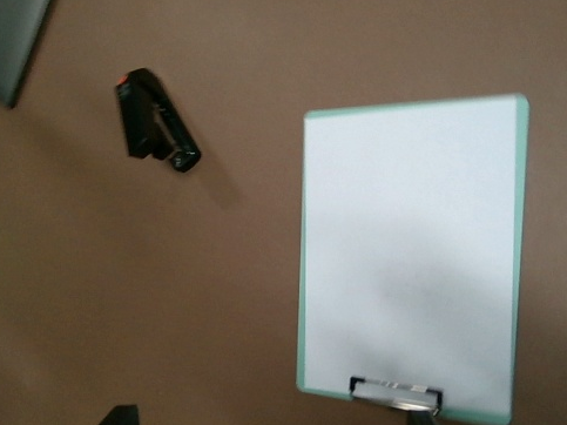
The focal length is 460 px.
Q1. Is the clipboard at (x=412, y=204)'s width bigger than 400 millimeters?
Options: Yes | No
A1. No

